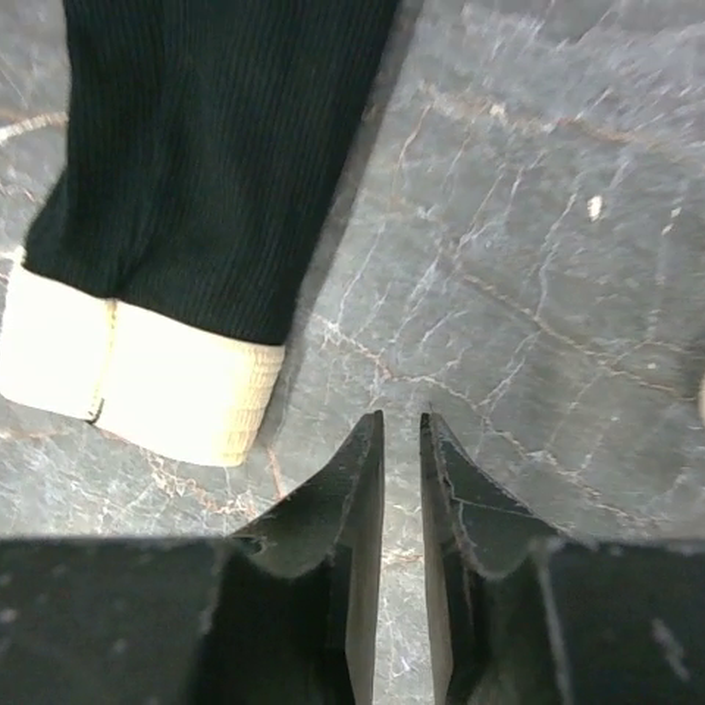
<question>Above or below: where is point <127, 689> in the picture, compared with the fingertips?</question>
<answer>Below.</answer>
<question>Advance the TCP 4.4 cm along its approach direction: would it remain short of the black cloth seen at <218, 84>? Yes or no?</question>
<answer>Yes.</answer>
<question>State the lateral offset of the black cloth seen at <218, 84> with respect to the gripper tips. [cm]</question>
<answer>left: 4.3</answer>
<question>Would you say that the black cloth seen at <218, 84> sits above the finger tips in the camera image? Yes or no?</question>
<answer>Yes.</answer>
